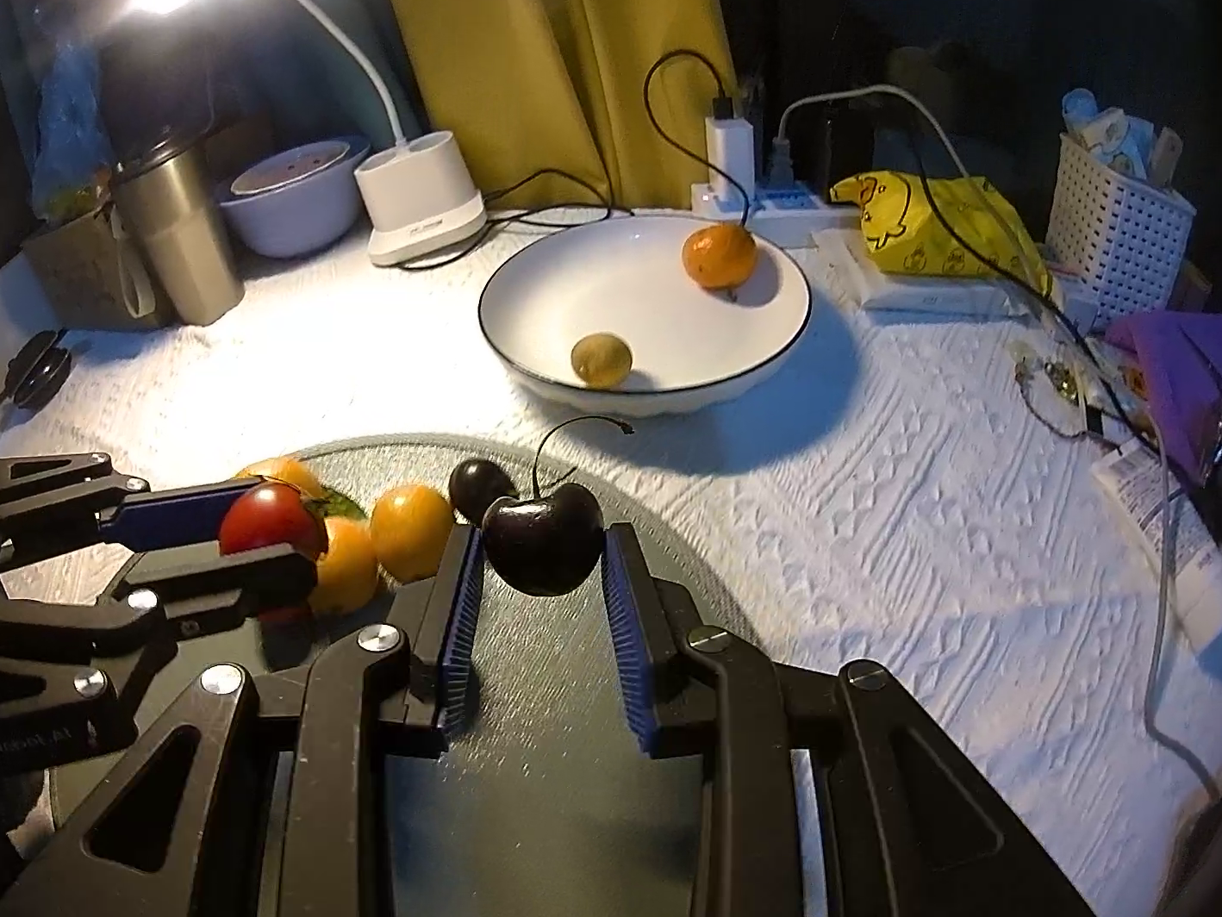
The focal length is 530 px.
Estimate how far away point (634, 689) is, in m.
0.07
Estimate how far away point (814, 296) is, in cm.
28.7
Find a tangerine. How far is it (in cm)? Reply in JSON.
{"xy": [717, 256], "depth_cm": 27.3}
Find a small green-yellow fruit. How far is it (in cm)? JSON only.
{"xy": [599, 359], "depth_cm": 23.7}
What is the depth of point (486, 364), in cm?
29.1
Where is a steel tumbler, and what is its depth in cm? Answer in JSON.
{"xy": [178, 233], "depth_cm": 33.1}
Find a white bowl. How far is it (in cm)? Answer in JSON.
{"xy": [771, 327], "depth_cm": 25.8}
